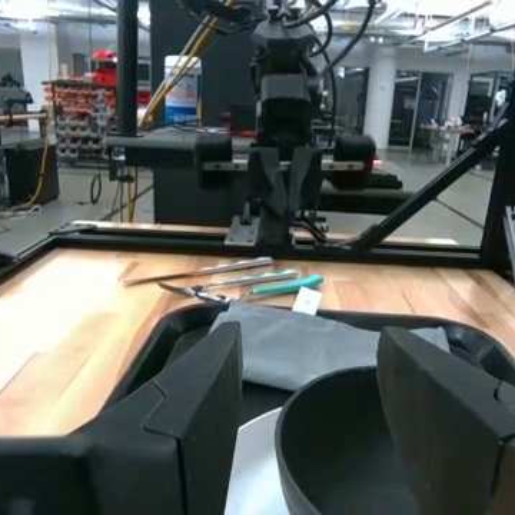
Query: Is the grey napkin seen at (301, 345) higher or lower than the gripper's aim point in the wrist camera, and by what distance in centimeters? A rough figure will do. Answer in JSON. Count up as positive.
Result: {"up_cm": -17}
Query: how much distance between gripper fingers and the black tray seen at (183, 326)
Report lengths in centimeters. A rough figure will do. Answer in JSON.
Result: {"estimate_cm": 44}
